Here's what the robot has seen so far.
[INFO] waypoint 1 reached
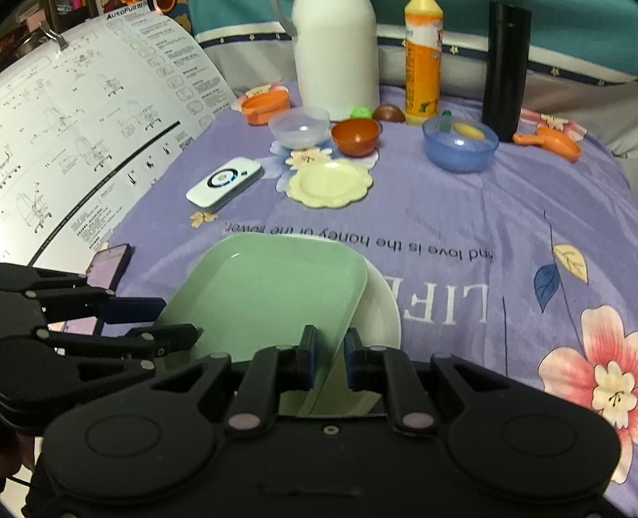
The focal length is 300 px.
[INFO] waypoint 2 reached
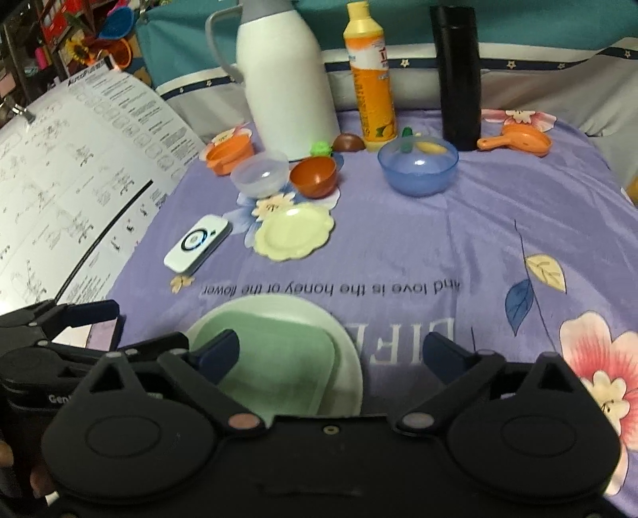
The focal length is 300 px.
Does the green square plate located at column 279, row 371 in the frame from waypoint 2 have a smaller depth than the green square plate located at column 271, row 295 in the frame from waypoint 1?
no
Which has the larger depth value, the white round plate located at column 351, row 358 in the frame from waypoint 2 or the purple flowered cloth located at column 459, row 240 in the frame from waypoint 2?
the purple flowered cloth
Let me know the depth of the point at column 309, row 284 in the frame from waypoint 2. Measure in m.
~0.301 metres
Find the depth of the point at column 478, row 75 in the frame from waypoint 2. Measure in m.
~0.321 metres
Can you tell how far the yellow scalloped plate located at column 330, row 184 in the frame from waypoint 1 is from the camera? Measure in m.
~0.344 metres
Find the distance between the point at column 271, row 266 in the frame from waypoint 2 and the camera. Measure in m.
~0.329 metres
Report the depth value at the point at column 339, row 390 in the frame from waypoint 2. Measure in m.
~0.208 metres
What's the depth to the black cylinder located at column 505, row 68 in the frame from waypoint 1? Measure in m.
~0.303 metres
